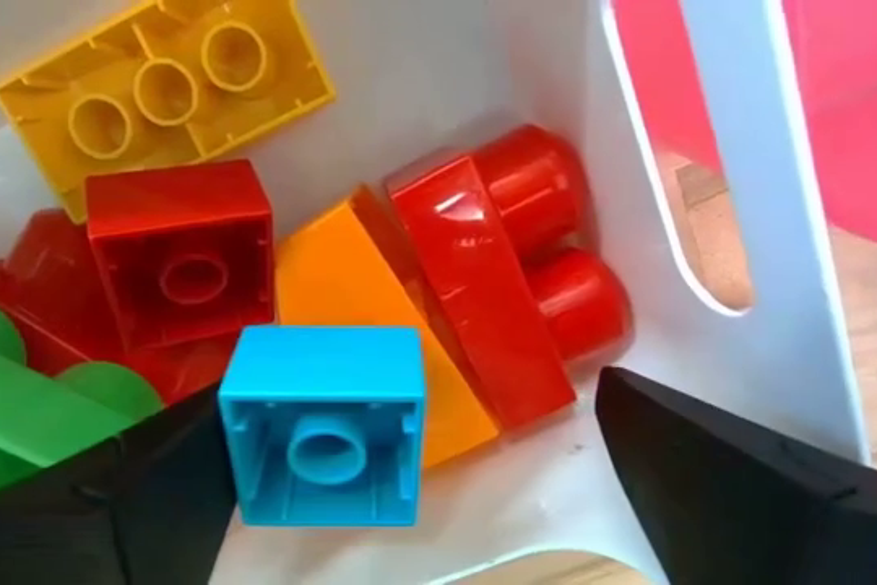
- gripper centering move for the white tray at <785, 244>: Right 41 millimetres and up 39 millimetres.
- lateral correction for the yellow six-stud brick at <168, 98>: Left.
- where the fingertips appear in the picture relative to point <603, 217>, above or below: Below.
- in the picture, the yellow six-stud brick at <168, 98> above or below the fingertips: Above.
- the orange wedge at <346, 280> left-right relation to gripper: Left.
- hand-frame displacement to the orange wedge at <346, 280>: Left 18 millimetres, up 21 millimetres and forward 9 millimetres.
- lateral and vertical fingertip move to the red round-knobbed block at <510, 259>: Right 17 millimetres and up 25 millimetres.
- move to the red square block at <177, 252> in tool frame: Left 50 millimetres, up 28 millimetres and forward 3 millimetres.
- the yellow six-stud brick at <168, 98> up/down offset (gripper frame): Up 57 millimetres.
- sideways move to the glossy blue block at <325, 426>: Left 20 millimetres.
